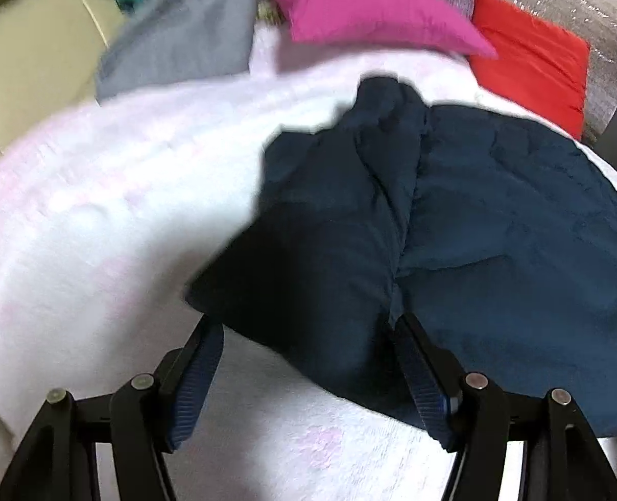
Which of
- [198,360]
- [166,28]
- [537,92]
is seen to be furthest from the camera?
[537,92]

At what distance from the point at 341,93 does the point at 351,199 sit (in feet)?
0.971

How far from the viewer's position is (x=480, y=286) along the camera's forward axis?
0.152 m

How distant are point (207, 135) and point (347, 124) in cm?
16.3

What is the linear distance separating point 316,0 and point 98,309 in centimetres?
47.1

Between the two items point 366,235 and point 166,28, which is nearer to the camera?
point 366,235

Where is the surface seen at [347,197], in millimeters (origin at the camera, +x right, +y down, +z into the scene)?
(23, -30, 179)

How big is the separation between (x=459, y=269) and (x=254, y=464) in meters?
0.159

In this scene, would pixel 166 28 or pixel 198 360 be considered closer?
pixel 198 360

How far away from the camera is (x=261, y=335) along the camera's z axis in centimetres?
13.3

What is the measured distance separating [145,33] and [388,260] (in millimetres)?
529

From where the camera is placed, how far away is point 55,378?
0.155 meters

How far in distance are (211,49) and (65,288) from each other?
1.407 feet

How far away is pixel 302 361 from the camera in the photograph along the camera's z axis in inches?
5.14

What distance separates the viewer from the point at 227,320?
0.134 metres

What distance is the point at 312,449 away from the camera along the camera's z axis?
0.155 m

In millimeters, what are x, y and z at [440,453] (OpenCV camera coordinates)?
(81, 127, 153)

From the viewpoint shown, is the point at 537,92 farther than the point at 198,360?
Yes

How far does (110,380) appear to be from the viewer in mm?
162

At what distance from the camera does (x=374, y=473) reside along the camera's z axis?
14.8 cm

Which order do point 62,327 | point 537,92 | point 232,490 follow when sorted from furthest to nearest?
point 537,92 → point 62,327 → point 232,490

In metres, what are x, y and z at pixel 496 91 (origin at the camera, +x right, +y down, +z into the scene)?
(0.461, -0.384, 0.594)

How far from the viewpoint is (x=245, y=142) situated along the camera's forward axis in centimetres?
30.8
